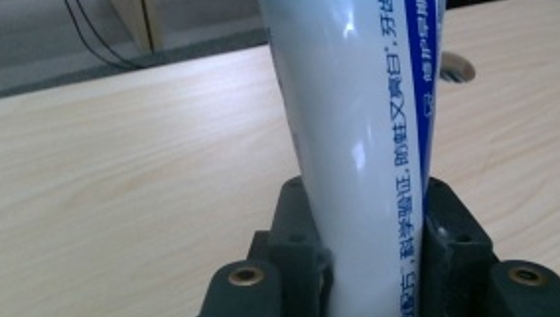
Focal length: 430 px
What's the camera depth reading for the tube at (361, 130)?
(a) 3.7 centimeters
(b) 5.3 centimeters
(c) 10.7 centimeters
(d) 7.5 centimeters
(d)
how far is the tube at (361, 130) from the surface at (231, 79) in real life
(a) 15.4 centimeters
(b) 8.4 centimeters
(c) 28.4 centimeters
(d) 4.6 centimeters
(c)
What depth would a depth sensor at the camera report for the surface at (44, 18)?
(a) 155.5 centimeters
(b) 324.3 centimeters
(a)
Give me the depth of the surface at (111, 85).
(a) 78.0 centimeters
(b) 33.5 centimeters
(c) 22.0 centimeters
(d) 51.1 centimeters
(b)
